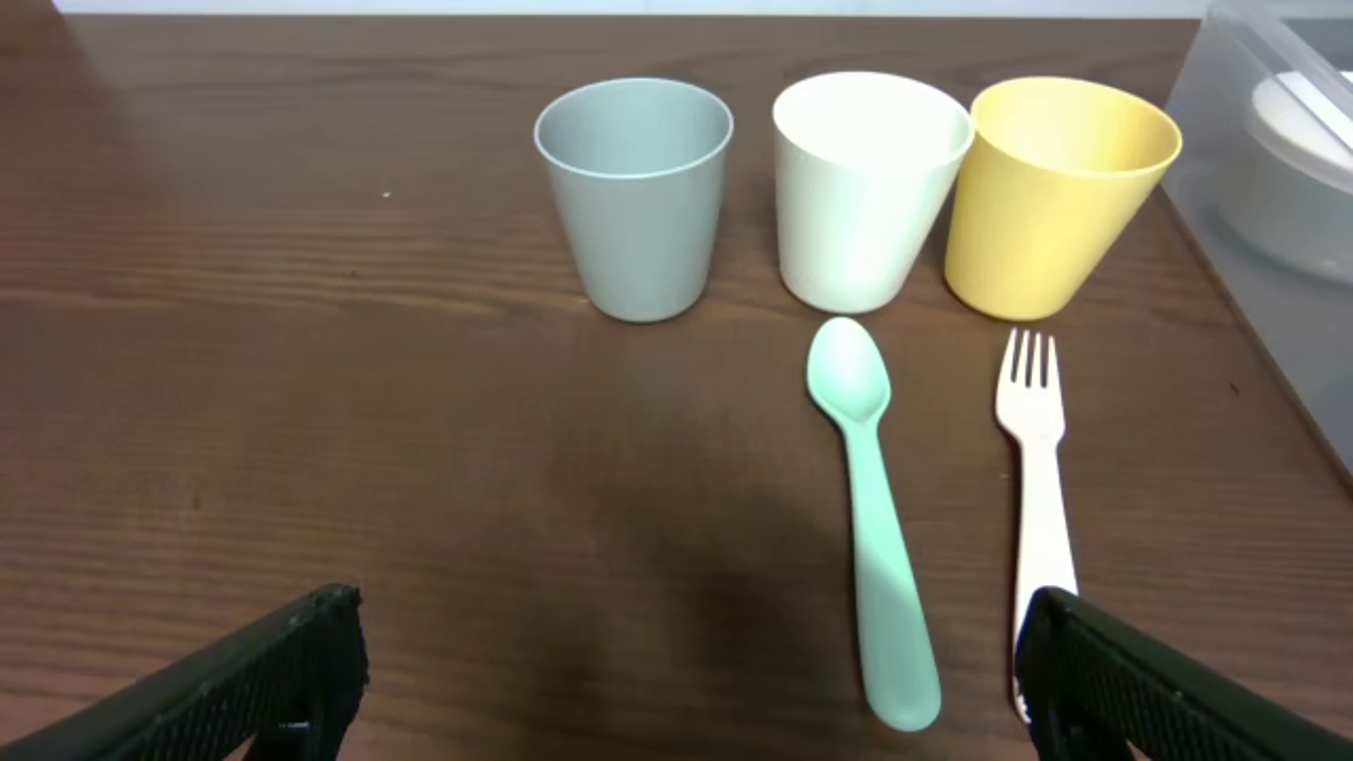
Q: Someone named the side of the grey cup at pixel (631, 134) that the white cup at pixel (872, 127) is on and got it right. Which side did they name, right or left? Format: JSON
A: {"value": "right"}
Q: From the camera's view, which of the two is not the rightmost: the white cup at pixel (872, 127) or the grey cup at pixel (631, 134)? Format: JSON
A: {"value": "the grey cup"}
